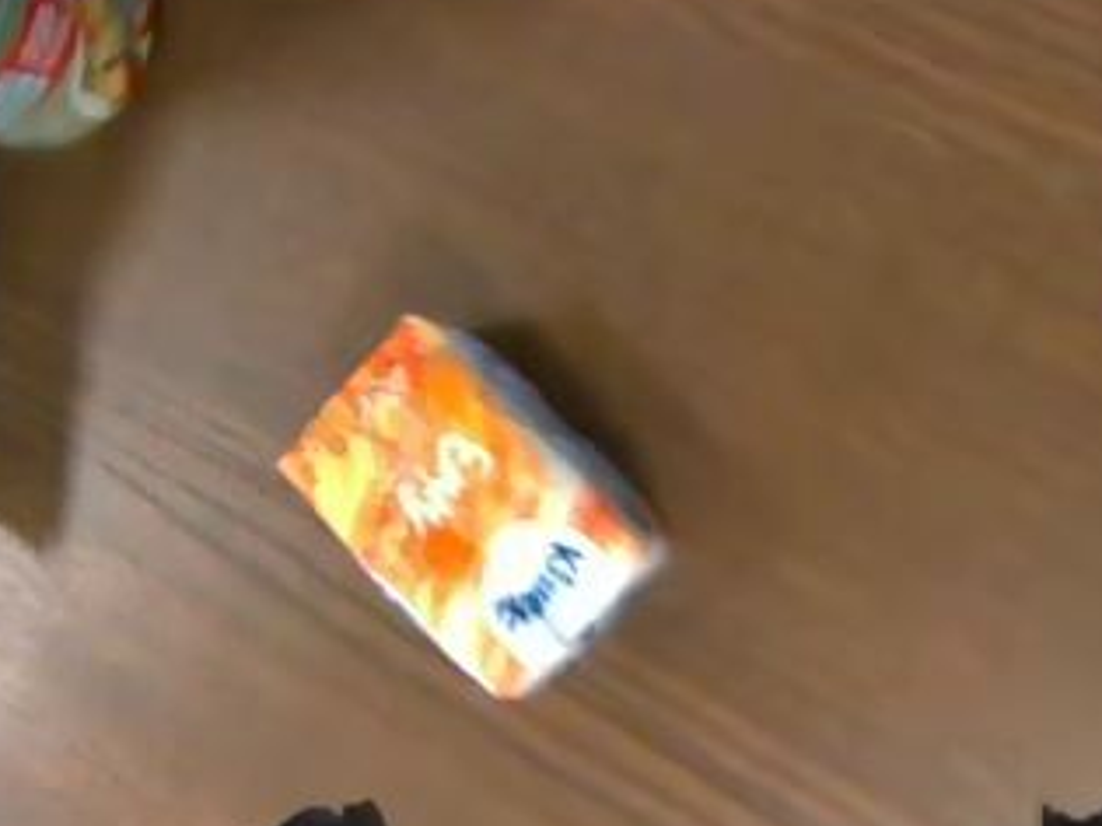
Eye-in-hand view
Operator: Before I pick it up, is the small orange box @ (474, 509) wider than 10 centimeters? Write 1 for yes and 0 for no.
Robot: 0
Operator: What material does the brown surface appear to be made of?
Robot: The brown surface appears to be made of wood.
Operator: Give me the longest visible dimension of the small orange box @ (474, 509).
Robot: 7.8 centimeters
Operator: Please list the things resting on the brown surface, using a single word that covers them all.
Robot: Containers
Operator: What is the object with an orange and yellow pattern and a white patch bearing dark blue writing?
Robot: It is a small rectangular box or packet.
